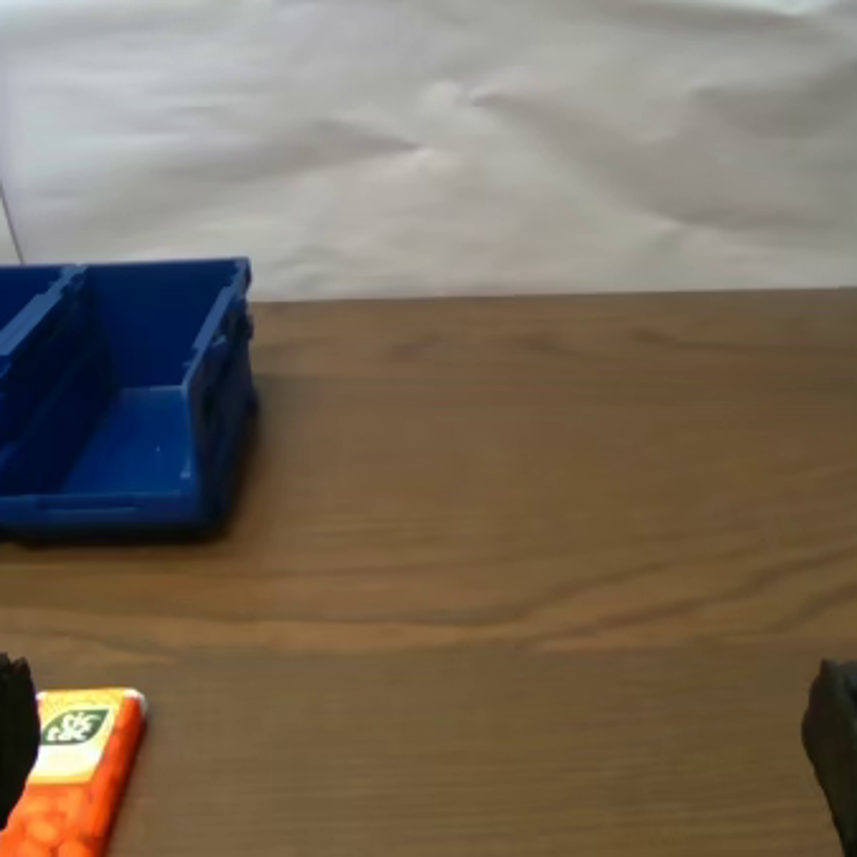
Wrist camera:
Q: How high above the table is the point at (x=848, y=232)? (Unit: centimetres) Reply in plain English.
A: It's 4.7 cm up.
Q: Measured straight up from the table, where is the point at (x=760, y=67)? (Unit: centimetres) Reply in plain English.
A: Its height is 15.9 cm.
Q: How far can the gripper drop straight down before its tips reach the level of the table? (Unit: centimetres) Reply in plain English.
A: The tips are 17.0 cm up.
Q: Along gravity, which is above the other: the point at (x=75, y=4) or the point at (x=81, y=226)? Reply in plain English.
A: The point at (x=75, y=4) is higher.
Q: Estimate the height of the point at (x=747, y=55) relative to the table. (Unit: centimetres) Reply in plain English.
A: Its height is 16.7 cm.
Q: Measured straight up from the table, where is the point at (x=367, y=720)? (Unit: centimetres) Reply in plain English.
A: It's 0.0 cm up.
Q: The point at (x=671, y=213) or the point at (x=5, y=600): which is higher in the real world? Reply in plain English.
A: It's the point at (x=671, y=213).
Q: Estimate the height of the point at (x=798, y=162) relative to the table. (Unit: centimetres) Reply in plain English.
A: It's 9.7 cm up.
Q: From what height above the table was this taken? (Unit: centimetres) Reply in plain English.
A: The camera is at 24.8 cm.
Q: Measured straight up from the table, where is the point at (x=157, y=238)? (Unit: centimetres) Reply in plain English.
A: Its height is 5.3 cm.
